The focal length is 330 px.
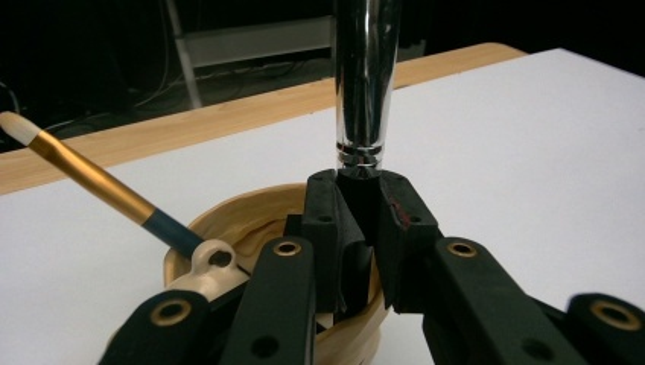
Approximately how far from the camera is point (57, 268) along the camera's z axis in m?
0.194

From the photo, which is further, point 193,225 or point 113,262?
point 113,262

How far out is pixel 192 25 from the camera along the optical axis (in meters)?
1.385

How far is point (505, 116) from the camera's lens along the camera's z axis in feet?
1.068

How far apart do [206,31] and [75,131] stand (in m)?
0.795

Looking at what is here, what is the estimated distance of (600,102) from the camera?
35.2 centimetres

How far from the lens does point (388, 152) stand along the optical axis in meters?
0.281

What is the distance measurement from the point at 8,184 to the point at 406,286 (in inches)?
12.92

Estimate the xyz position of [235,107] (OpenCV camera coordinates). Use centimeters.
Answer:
(-10.0, -8.6, 37.3)

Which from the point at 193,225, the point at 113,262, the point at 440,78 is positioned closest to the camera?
the point at 193,225

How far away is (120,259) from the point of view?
0.199 metres

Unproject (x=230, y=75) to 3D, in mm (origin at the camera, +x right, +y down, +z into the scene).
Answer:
(-549, -638, 1949)

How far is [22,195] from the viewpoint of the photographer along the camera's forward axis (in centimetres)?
23.9

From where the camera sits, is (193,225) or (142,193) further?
(142,193)

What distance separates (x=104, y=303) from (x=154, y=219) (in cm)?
11.5

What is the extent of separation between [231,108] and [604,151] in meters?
0.362

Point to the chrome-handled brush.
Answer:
(365, 84)

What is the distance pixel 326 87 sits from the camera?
1.340 ft
